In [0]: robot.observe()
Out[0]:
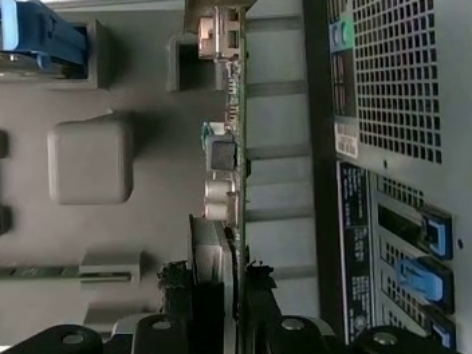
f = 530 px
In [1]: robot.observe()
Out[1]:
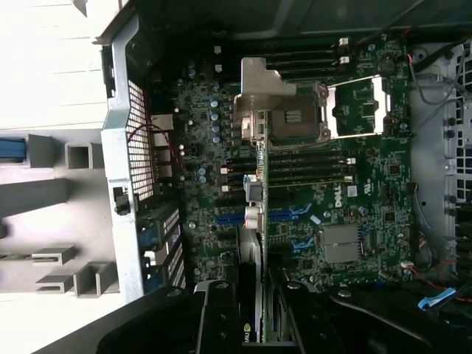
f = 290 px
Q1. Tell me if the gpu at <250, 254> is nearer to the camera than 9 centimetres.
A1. No.

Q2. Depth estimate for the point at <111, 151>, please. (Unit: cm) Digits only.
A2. 19.7

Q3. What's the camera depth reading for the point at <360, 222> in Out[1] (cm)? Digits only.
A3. 35.8

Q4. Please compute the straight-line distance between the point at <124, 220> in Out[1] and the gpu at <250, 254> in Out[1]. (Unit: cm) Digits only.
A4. 10.1

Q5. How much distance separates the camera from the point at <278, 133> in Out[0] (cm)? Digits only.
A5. 33.6

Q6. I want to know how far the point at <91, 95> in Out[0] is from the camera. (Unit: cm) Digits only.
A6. 31.5

